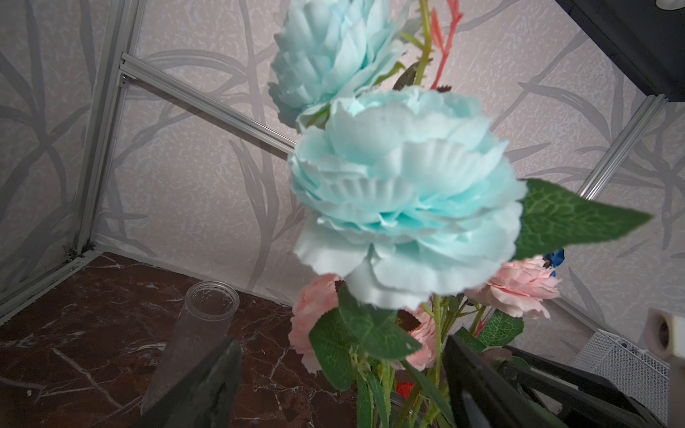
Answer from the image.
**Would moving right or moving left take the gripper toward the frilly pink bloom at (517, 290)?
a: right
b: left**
a

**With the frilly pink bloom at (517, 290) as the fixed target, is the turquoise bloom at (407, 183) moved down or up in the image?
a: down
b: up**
a

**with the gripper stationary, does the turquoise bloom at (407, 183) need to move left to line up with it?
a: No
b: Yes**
b

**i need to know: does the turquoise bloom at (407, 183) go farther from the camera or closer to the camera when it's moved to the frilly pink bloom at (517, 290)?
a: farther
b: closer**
a

